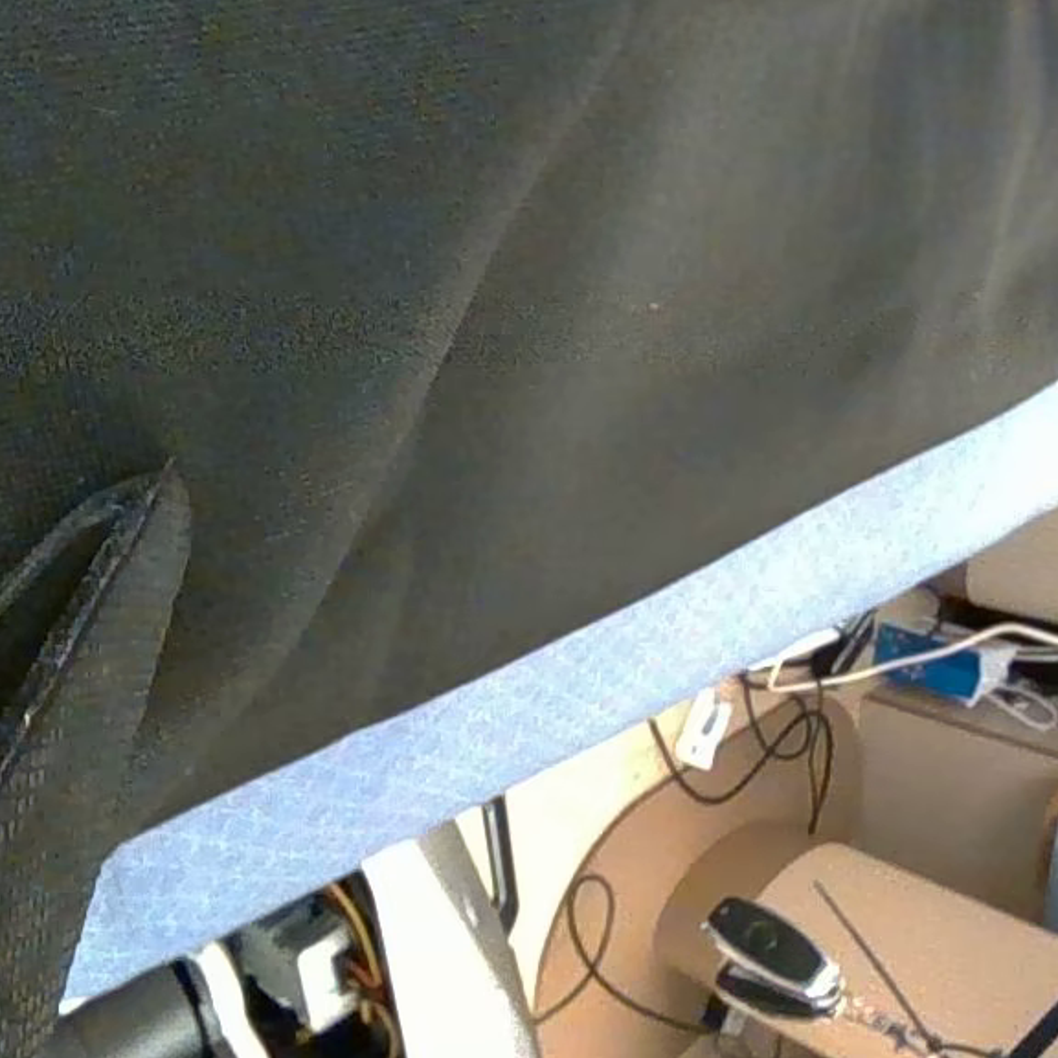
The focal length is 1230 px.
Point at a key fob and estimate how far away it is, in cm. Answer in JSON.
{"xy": [759, 937], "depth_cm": 49.4}
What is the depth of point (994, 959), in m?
1.12
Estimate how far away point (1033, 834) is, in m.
1.32
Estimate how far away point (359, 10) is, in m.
0.12
